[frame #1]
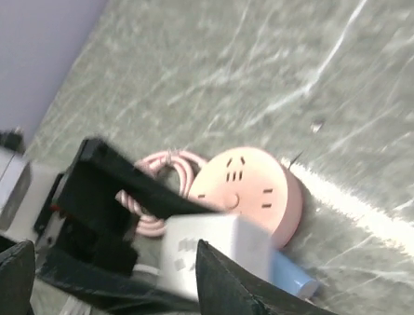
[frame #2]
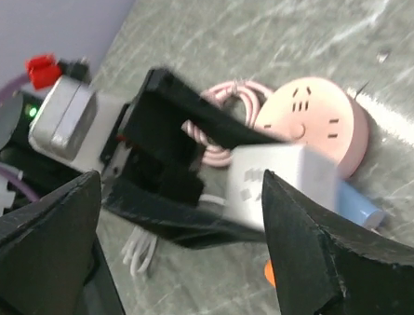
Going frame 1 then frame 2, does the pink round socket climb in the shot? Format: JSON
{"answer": "yes"}

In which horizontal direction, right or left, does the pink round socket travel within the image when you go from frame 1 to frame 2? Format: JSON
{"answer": "right"}

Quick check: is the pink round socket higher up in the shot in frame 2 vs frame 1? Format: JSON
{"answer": "yes"}

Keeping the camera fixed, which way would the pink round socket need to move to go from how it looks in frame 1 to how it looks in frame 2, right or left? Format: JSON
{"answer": "right"}

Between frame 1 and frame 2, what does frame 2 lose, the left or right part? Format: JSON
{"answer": "right"}

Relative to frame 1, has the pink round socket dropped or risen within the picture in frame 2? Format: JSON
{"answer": "risen"}

